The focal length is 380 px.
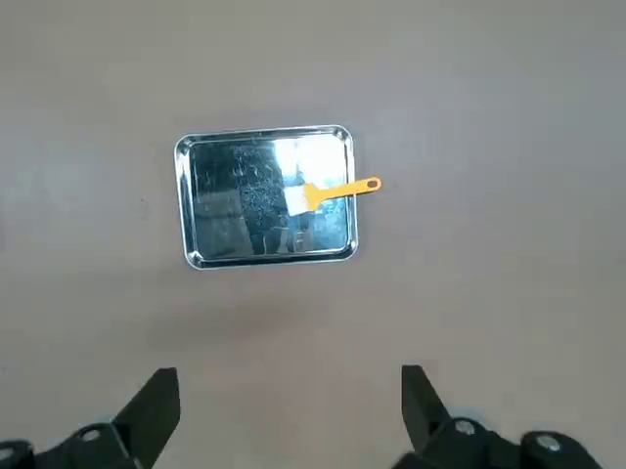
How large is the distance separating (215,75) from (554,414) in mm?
778

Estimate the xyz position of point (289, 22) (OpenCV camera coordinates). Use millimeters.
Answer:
(-38, -318, 561)

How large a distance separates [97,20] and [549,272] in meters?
0.797

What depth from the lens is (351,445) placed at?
0.632 meters

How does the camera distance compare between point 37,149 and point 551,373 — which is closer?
point 37,149

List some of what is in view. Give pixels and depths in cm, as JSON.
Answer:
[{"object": "steel tray", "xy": [266, 196], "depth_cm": 58.6}]

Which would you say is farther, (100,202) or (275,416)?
(275,416)

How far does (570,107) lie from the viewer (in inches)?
22.83

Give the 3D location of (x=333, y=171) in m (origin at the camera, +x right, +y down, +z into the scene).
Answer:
(0.029, -0.099, 0.582)

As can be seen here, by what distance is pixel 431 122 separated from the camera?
580 millimetres

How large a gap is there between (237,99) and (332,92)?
0.472 feet

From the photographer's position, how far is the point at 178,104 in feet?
1.869

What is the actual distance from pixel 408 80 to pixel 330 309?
37.5cm

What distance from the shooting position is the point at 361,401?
62.5 cm

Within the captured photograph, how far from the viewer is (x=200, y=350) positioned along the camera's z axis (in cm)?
61.1

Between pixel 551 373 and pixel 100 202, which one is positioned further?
pixel 551 373

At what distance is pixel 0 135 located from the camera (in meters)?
0.569

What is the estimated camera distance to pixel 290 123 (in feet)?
1.893
